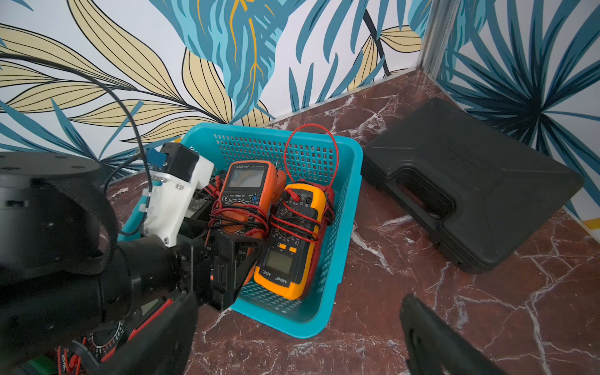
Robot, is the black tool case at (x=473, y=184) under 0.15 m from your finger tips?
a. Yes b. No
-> b
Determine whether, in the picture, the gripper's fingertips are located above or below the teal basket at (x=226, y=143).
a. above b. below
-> b
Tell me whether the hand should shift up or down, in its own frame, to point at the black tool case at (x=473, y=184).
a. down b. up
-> a
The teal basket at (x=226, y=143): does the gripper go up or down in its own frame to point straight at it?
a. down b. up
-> a
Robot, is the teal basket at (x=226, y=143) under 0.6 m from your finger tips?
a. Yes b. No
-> a
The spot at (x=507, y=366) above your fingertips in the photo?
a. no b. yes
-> a
